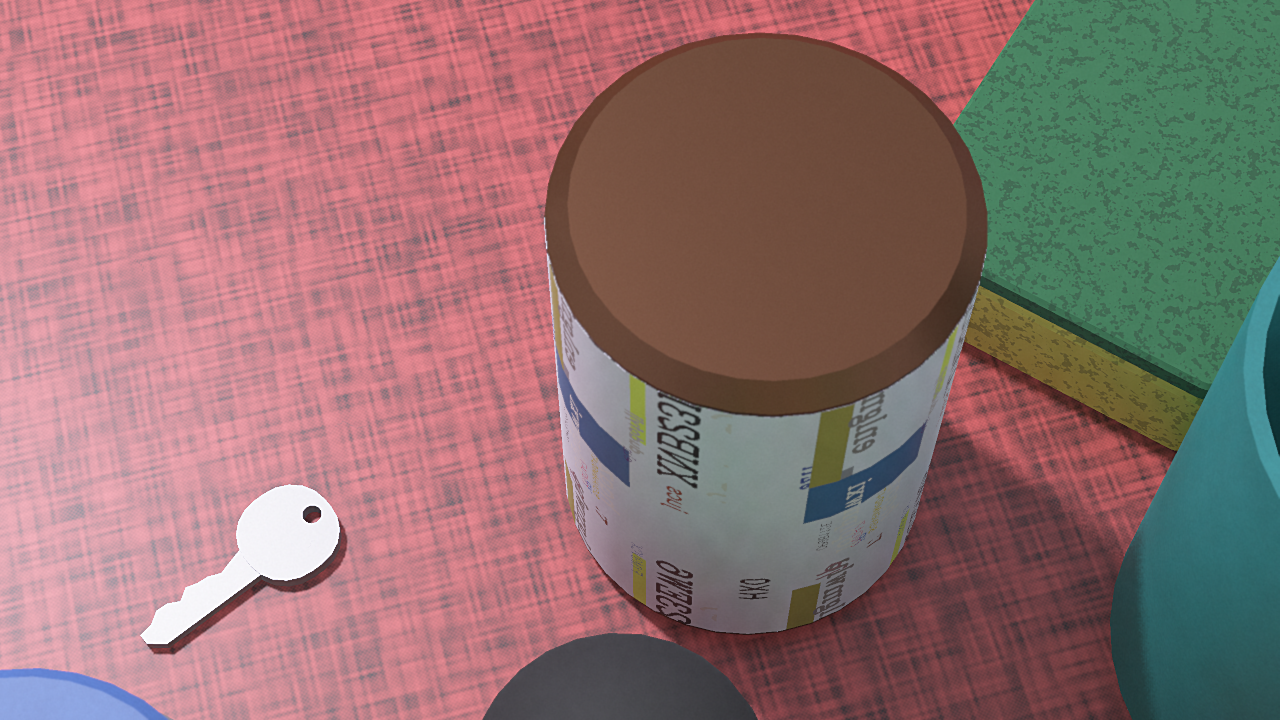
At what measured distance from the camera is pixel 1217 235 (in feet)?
1.480

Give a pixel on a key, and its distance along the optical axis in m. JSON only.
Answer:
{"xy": [259, 557], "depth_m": 0.450}

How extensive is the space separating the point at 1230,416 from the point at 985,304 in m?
0.107

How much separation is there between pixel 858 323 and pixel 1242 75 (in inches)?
6.23

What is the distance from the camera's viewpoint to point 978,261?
1.188 ft

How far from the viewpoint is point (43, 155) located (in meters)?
0.498

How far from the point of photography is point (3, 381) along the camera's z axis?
18.59 inches

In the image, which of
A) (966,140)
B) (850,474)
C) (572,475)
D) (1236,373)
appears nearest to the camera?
(1236,373)

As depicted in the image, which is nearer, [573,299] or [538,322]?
[573,299]

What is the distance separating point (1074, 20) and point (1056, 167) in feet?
0.125

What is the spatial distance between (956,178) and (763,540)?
7.6cm

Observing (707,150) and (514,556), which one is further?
(514,556)

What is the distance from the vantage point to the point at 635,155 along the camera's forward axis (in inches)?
14.49

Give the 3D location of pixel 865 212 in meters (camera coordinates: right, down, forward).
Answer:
(0.037, -0.024, 0.363)

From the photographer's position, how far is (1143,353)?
0.439 metres

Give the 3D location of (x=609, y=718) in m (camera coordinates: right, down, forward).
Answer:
(-0.005, 0.062, 0.379)

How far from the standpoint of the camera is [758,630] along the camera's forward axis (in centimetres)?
43.9

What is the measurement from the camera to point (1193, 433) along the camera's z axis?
1.262ft
